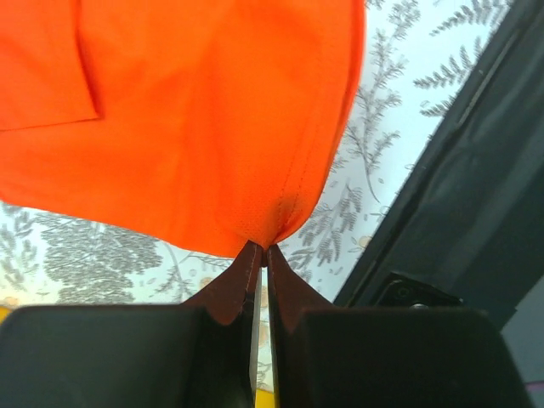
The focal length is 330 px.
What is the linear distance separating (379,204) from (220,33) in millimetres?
159

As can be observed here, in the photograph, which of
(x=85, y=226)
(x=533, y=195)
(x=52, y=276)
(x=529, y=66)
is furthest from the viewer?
(x=52, y=276)

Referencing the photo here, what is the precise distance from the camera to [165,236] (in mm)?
257

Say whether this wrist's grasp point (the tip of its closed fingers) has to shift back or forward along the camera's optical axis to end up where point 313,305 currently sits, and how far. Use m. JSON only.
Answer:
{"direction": "back", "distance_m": 0.071}

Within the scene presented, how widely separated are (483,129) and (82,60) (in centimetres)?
26.9

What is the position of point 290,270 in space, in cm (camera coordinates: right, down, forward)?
(0.8, 2.0, 10.4)

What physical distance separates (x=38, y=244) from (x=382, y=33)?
12.16 inches

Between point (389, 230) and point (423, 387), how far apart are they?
0.242 metres

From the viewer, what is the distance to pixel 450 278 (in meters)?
0.268

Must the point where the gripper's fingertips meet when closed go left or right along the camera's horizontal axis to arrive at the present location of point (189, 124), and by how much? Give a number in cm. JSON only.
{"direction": "left", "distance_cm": 5.0}

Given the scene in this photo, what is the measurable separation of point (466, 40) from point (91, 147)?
25.4cm

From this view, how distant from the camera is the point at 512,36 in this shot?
0.661 ft

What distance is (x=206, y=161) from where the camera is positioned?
0.227 meters

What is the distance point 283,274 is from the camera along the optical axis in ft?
0.329

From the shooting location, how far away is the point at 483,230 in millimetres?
250

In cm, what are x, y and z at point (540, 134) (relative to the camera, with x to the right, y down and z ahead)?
(18.5, -4.9, 22.1)

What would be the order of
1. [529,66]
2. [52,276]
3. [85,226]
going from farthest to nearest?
[52,276]
[85,226]
[529,66]

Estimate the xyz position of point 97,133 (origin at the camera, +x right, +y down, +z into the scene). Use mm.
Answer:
(-116, -51, 229)

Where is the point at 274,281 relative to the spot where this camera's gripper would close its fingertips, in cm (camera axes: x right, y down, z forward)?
(0.4, 0.3, -5.5)

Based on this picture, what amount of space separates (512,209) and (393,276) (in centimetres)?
9.9

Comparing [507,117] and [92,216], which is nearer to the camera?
[507,117]

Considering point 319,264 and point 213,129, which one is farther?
point 319,264

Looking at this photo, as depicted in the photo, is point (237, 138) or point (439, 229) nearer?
point (237, 138)

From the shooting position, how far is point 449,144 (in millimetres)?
229

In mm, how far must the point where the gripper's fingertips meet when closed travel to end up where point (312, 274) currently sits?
136

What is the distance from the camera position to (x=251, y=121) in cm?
21.1

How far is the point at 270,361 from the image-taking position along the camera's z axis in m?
0.053
